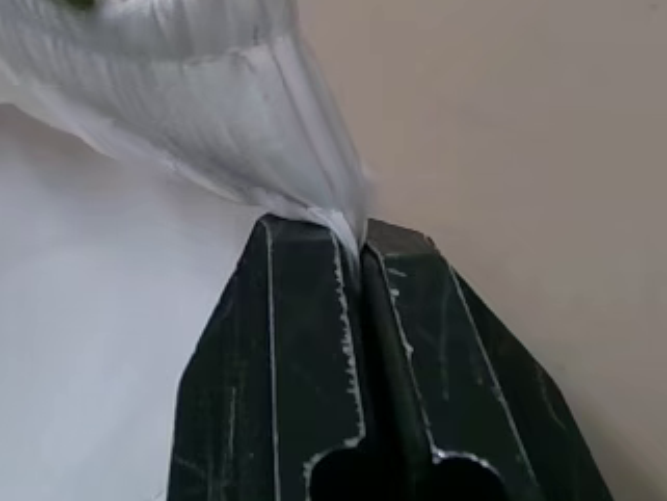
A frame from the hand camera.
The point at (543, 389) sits 6.6cm from the camera.
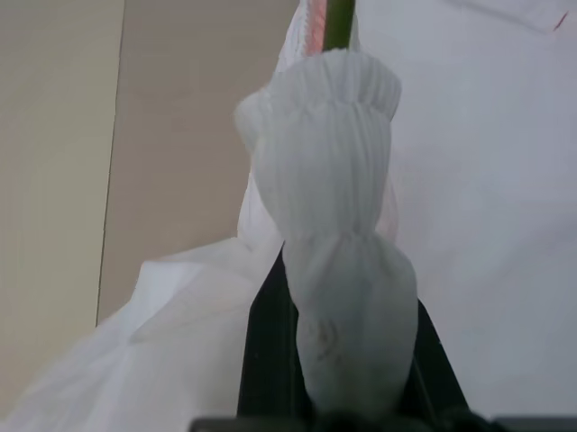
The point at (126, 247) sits 28.4cm from the camera.
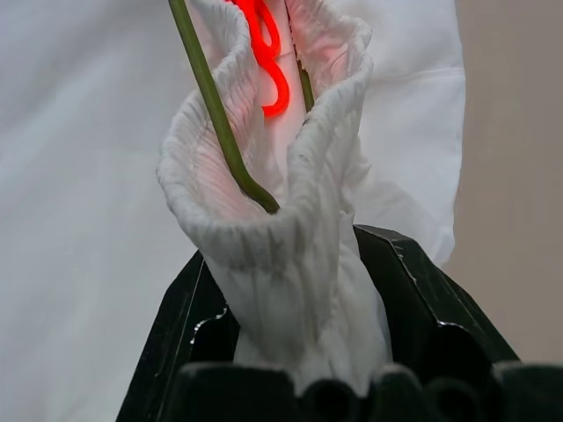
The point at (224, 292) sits 6.2cm from the camera.
